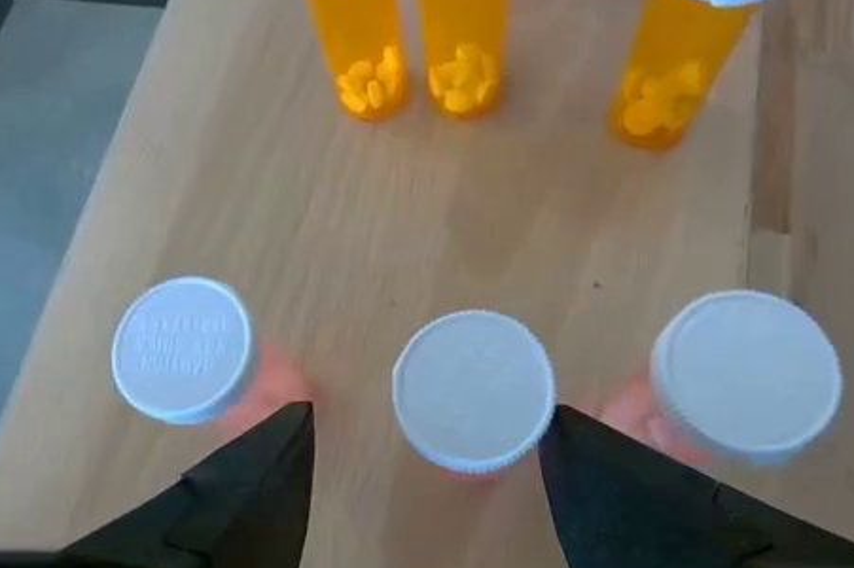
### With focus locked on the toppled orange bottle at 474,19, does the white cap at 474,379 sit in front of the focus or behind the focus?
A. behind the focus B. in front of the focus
B

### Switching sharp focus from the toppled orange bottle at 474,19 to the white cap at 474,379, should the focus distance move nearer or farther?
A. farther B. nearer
B

